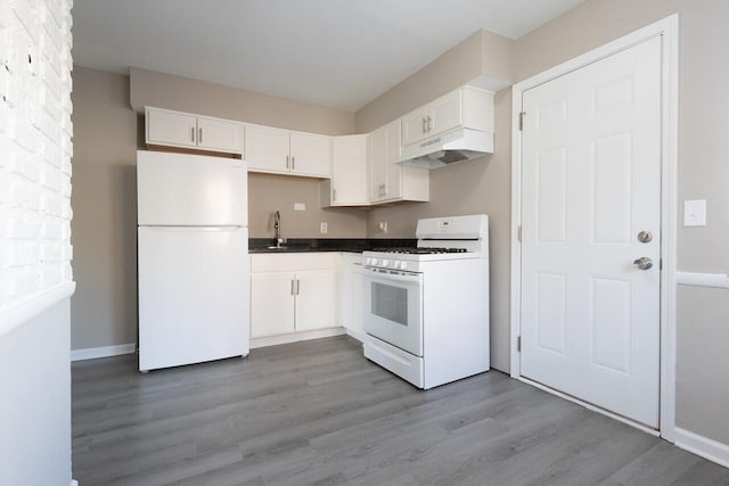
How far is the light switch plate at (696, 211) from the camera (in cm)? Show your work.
Endpoints: (695, 199), (695, 227)
True size ≈ 13.2 cm
Size in pixels = 227 - 199 = 28 px
Focal length ≈ 360 px
Distance from the camera = focal length × true size / size in pixels = 360 × 13.2 / 28 = 169.7 cm
